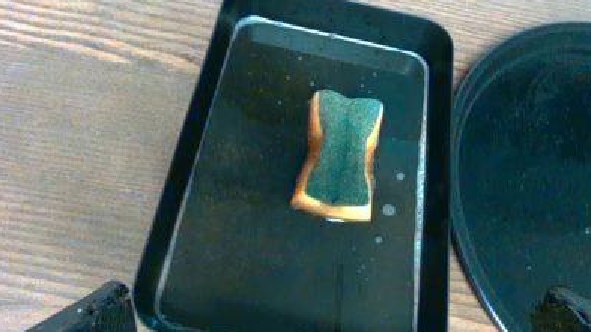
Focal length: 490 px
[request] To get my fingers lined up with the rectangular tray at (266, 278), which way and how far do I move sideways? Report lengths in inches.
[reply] Left 1.8 in.
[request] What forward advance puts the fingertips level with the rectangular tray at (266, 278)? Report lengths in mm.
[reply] 179 mm.
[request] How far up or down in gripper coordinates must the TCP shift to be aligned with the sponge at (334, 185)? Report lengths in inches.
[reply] Down 4.1 in.
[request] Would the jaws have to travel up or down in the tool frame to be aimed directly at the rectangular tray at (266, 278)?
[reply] Down.
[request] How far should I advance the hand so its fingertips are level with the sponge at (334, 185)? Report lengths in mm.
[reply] 215 mm.
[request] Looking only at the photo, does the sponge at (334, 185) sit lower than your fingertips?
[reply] No.
